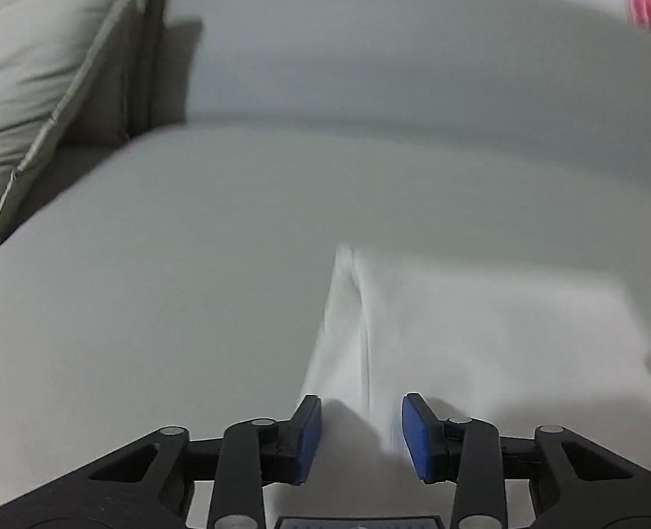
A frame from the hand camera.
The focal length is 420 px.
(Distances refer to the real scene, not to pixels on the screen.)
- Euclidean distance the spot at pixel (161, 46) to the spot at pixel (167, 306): 21 in
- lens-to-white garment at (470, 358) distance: 9 in
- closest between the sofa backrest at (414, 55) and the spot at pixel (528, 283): the spot at pixel (528, 283)
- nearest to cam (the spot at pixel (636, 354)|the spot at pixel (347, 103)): the spot at pixel (636, 354)
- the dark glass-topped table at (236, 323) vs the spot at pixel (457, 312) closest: not in the image
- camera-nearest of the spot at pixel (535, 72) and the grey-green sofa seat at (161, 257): the grey-green sofa seat at (161, 257)
